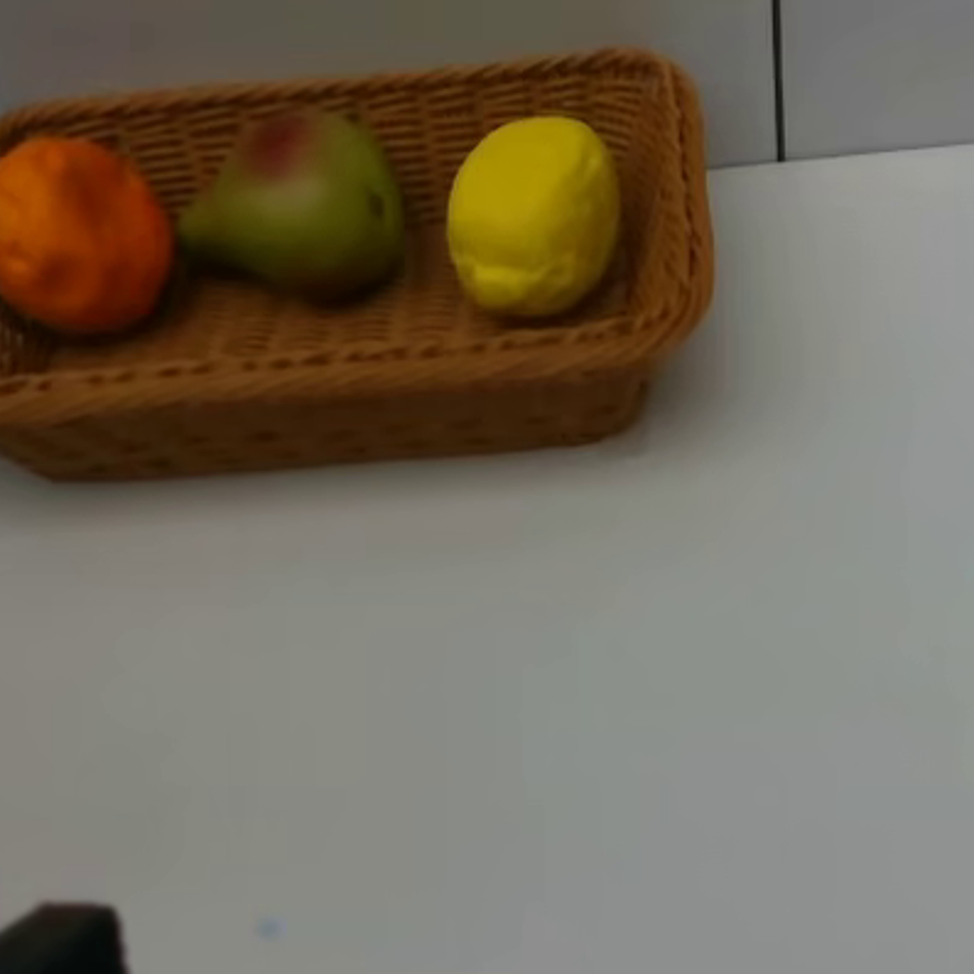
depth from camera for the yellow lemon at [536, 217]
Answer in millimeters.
542mm

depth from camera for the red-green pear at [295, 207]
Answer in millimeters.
557mm

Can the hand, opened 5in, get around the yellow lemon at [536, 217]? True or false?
True

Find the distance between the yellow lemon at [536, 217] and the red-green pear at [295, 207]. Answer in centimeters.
9.3cm

